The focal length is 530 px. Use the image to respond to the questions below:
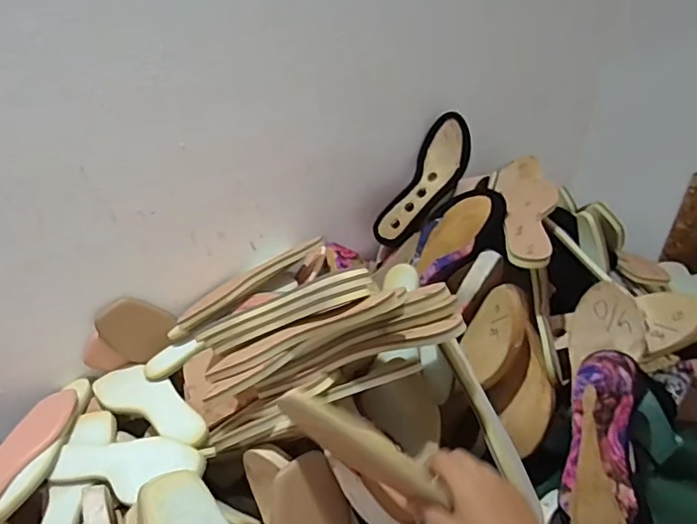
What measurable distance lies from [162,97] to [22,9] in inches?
6.51

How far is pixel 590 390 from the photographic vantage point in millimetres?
554

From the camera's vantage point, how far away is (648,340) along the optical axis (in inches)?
26.42

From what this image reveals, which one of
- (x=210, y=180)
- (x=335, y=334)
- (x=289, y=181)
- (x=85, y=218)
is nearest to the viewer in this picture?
(x=335, y=334)

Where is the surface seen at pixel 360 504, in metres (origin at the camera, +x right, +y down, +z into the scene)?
(0.011, 0.231, 0.486)

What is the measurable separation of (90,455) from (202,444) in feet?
0.48

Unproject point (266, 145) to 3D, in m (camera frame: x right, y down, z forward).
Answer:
(-0.124, -0.172, 0.799)

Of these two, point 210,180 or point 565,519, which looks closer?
point 565,519

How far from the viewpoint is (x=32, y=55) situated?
1.857 feet

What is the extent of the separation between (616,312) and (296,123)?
522 millimetres

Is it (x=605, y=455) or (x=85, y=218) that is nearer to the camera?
(x=605, y=455)

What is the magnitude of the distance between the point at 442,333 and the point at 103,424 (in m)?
0.47

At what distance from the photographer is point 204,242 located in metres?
0.77

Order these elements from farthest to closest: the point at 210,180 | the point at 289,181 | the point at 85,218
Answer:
1. the point at 289,181
2. the point at 210,180
3. the point at 85,218

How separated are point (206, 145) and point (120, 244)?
17.6 cm

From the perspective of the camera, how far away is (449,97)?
3.139ft

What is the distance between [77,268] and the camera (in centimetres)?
67.7

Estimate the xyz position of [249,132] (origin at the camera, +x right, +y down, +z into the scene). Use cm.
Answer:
(-14.5, -18.6, 77.4)

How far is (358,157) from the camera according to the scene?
0.89 meters

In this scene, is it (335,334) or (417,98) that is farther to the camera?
(417,98)

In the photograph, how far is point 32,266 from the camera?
651 mm

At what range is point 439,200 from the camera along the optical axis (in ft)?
2.86

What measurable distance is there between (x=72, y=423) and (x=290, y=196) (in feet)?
1.48
